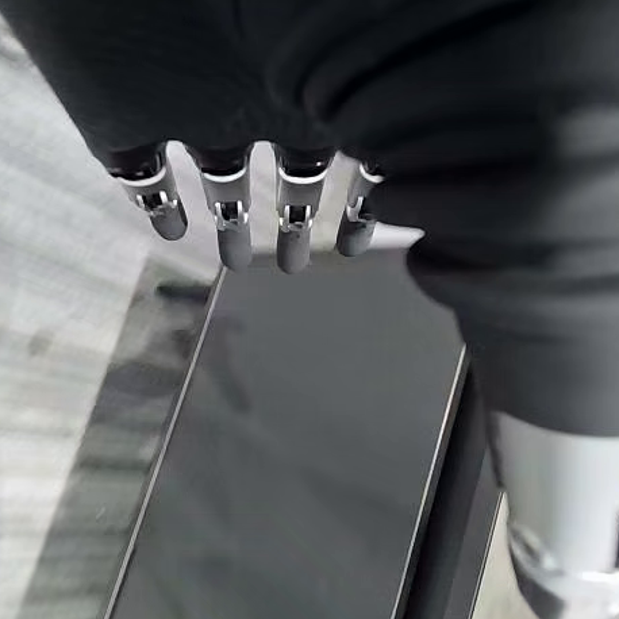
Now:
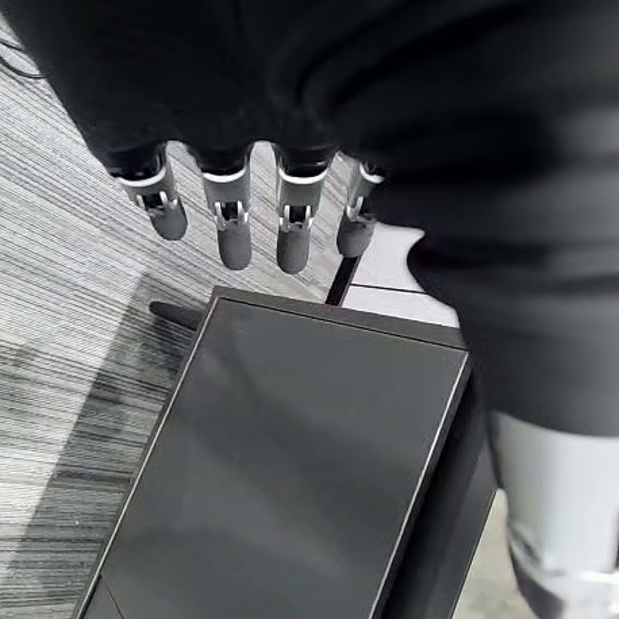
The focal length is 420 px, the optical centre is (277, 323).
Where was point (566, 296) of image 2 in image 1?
on the gripper
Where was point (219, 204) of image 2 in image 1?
on the gripper
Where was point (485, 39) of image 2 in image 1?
on the gripper
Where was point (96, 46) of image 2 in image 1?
on the gripper
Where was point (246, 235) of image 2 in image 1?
on the gripper
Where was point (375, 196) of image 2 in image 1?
on the gripper
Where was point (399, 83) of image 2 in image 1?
on the gripper
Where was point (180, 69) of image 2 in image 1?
on the gripper
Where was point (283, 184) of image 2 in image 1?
on the gripper
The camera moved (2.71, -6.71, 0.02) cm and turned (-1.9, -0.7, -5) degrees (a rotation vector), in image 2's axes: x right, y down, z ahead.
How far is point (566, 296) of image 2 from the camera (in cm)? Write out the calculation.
Match in image 1: it moves with the camera, so can't triangulate
Depth by eye ~ 5.1 cm
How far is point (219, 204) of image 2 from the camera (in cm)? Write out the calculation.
Match in image 1: it moves with the camera, so can't triangulate
Depth by eye ~ 14.8 cm
